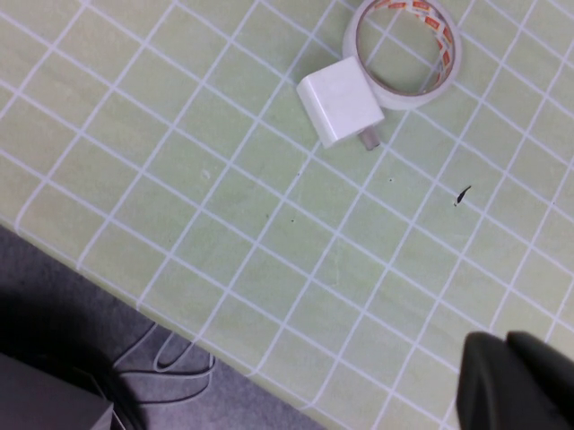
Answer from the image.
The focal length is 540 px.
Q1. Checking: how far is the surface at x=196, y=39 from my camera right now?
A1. That's 41.2cm.

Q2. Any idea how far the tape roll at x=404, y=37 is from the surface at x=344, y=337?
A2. That's roughly 25.1cm.

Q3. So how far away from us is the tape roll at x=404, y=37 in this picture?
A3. 45.5cm.

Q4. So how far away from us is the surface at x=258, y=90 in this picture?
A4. Approximately 42.0cm.

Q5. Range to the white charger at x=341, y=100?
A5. The camera is 40.4cm from the white charger at x=341, y=100.

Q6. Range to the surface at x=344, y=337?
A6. Looks like 41.4cm.

